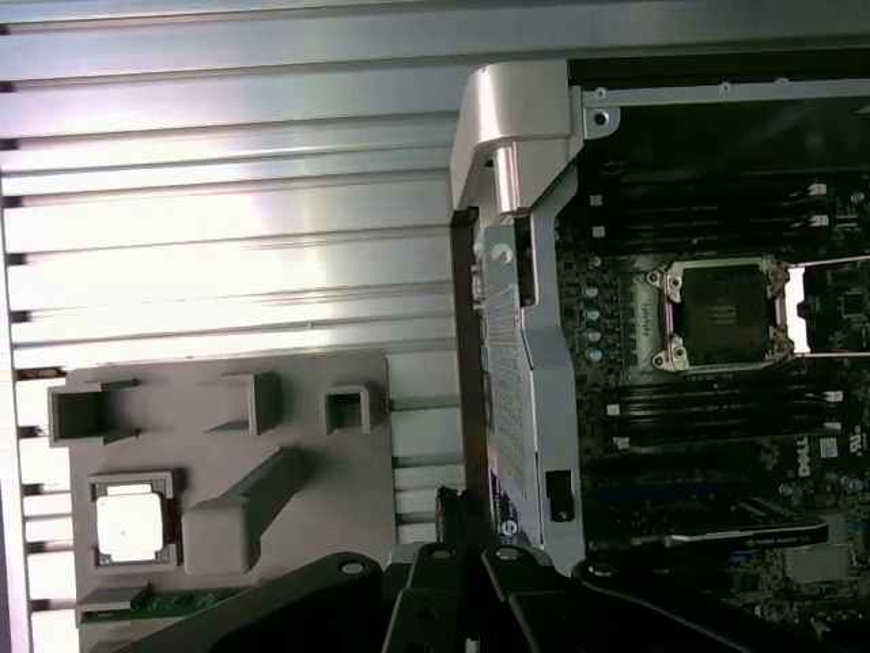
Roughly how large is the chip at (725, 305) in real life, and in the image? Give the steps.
Actual size ≈ 6.6 cm
Edges: (725, 265), (725, 363)
Size in pixels = 363 − 265 = 98 px
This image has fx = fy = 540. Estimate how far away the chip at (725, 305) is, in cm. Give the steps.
Depth = focal length × actual size / size in pixels = 540 × 6.6 / 98 = 36.4 cm
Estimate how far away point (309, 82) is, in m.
0.371
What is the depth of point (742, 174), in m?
0.355
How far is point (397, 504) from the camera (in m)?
0.372
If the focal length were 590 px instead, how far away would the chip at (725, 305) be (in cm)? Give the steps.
Depth = focal length × actual size / size in pixels = 590 × 6.6 / 98 = 39.7 cm
